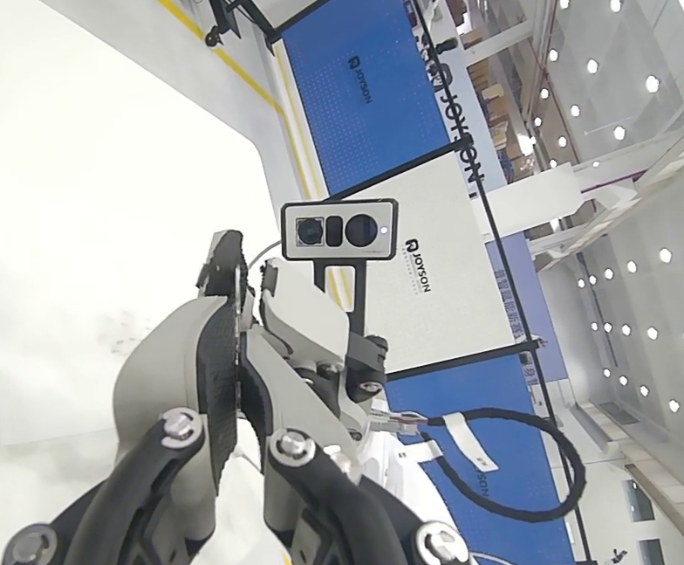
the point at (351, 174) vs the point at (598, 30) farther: The point at (598, 30)
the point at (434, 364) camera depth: 3.22 m
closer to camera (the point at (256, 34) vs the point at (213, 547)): The point at (213, 547)
